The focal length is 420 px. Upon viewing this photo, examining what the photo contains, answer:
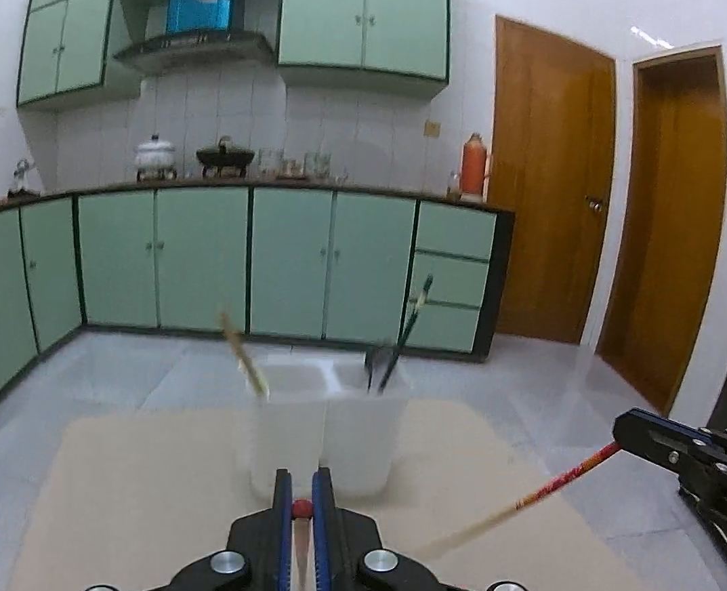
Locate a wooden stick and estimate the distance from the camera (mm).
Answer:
[244,353], 304 mm

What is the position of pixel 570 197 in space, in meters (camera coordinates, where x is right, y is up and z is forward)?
(1.330, 0.672, 2.397)

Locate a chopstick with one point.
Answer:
[301,553]

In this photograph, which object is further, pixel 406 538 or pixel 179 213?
pixel 179 213

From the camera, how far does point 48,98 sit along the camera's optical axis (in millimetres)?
1642

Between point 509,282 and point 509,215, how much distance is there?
2.558 ft

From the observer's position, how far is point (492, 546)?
33.3cm

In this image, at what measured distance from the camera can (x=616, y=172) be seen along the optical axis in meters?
2.332

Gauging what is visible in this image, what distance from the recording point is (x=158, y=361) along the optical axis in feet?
5.526

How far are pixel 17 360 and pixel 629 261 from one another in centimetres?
342.7

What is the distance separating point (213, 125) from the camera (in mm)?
2173

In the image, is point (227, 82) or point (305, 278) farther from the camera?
point (227, 82)

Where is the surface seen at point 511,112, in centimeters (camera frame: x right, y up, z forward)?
(91.6, 113.1, 224.2)

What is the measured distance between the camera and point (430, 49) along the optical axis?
1724 millimetres

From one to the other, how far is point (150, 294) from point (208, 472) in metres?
1.759

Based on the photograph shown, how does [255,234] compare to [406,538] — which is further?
[255,234]

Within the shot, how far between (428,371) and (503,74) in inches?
71.67

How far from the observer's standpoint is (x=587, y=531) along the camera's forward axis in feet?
1.172

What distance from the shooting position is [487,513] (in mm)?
379

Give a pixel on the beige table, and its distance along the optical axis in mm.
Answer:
(139, 522), 296 mm
